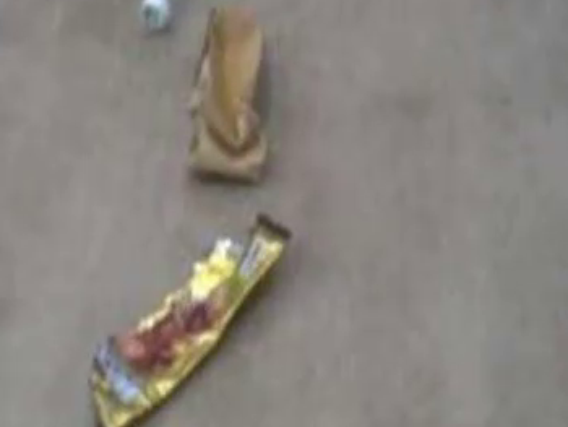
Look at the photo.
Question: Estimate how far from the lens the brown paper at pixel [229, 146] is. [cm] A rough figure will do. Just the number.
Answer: 74

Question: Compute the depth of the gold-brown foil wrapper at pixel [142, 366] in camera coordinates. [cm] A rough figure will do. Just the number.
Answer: 64

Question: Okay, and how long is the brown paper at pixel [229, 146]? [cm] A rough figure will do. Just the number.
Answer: 17

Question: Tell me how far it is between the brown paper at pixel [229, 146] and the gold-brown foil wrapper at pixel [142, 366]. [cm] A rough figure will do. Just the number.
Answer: 19

